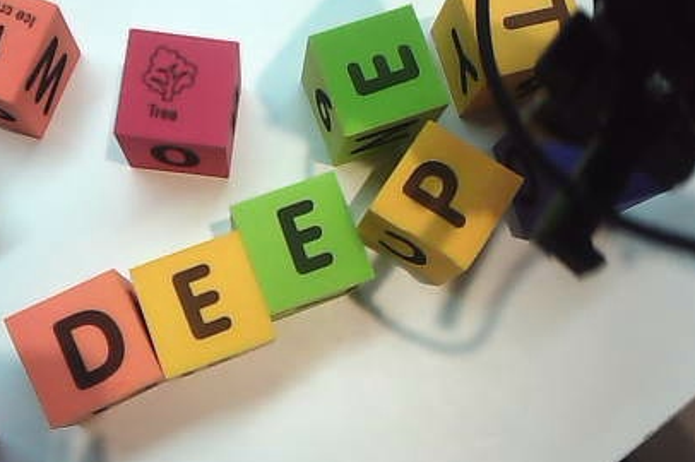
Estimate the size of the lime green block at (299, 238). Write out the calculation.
True span ≈ 5.2 cm
Endpoints: (279, 188), (323, 298)
Span in the image = √((323 − 279)² + (298 − 188)²) = 118 px
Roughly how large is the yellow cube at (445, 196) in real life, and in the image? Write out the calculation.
True span ≈ 6.6 cm
Endpoints: (400, 265), (477, 149)
Span in the image = √((477 − 400)² + (265 − 149)²) = 139 px
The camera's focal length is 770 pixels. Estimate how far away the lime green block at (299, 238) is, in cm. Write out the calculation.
Depth = focal length × true span ÷ span in the image = 770 × 5.2 ÷ 118 = 33.9 cm
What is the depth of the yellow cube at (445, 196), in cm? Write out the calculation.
Depth = focal length × true span ÷ span in the image = 770 × 6.6 ÷ 139 = 36.6 cm
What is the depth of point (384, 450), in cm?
37.0
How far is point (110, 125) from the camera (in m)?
0.395
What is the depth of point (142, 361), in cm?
32.4
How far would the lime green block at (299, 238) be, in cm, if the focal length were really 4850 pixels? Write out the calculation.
Depth = focal length × true span ÷ span in the image = 4850 × 5.2 ÷ 118 = 213.7 cm
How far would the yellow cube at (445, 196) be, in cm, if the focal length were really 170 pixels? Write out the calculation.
Depth = focal length × true span ÷ span in the image = 170 × 6.6 ÷ 139 = 8.1 cm
